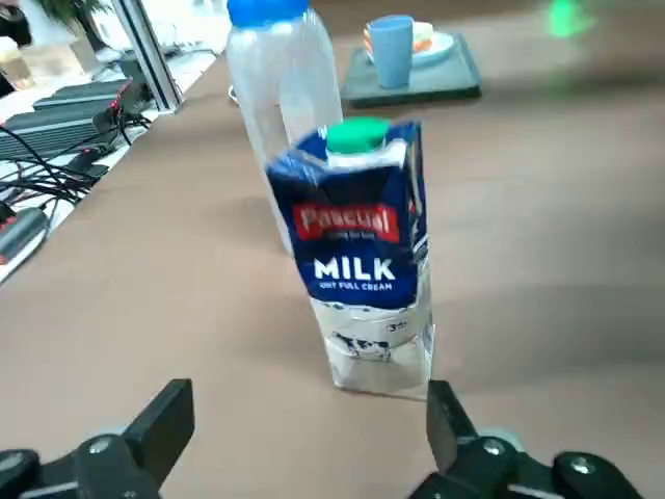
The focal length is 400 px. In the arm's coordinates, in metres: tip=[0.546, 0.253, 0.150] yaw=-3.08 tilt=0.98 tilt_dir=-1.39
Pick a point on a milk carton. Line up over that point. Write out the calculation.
Milk carton: pixel (364, 259)
Going straight down, the gripper lands: below the image
Error right in the image: about 0.022 m
Error up in the image: about 0.081 m
Image right, in the arm's axes = (cos(yaw), sin(yaw)) = (cos(-3.08), sin(-3.08)) = (-0.998, -0.062)
Image up, in the arm's axes = (-sin(yaw), cos(yaw)) = (0.062, -0.998)
Move = error right * image right + error up * image up = 0.022 * (-0.998, -0.062) + 0.081 * (0.062, -0.998) = (-0.017, -0.082) m
Target = tip + move = (0.546, 0.253) + (-0.017, -0.082) = (0.529, 0.171) m
Distance to move = sqrt((-0.017)^2 + (-0.082)^2) = 0.084 m
Lined up before moving (within 0.02 m)? 0.084 >= 0.02, so no
